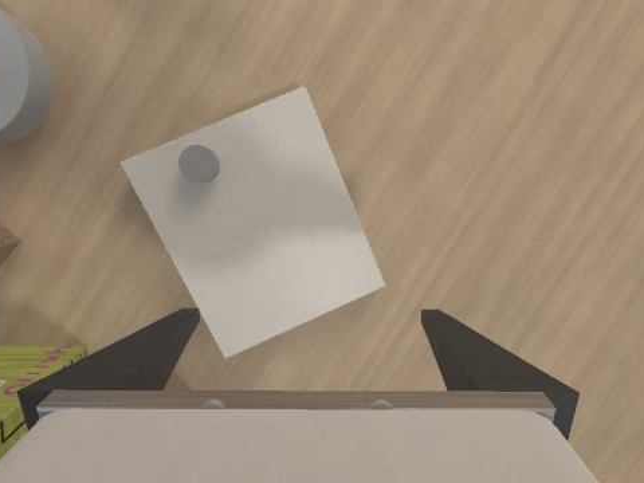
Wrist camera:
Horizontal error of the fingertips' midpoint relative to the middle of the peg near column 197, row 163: 3 inches
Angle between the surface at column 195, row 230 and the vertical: 90 degrees
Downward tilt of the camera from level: 78 degrees
